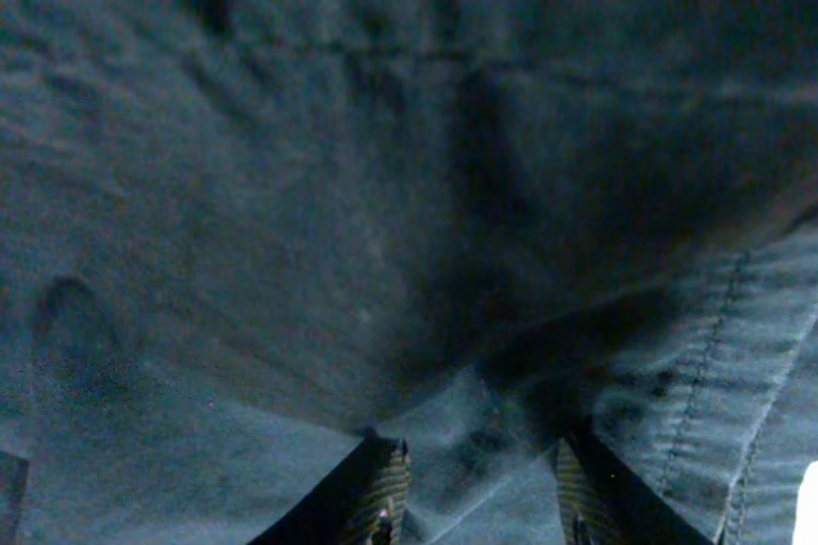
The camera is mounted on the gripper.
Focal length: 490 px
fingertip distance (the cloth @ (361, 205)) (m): 0.051
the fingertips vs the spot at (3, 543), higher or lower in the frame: higher
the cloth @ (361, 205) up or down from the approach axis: up
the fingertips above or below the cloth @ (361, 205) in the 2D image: below
